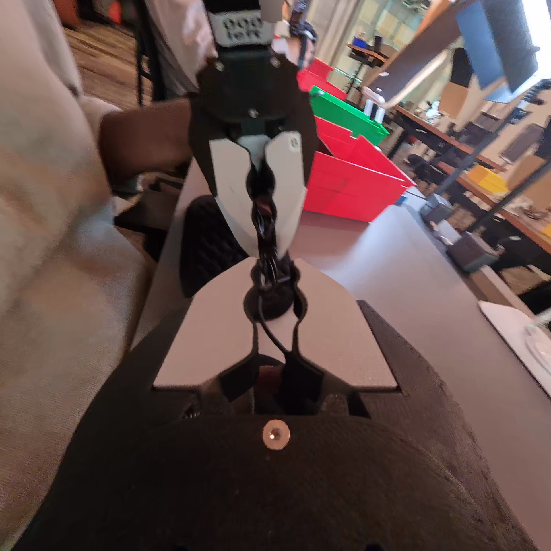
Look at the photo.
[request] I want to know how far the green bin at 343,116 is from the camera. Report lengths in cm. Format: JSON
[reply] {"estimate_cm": 76.2}
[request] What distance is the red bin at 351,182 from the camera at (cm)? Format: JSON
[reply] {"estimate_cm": 38.1}
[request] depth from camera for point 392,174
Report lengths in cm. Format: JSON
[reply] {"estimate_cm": 46.8}
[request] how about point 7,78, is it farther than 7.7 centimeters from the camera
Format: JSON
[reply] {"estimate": true}
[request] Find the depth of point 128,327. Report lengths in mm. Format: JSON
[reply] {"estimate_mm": 186}
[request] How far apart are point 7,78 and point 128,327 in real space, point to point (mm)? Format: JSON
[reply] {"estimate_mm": 158}
